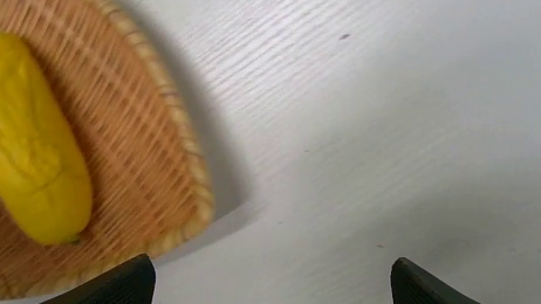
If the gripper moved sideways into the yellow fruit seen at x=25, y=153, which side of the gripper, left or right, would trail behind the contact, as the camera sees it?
right
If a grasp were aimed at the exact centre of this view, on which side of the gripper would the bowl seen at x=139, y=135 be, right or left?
left
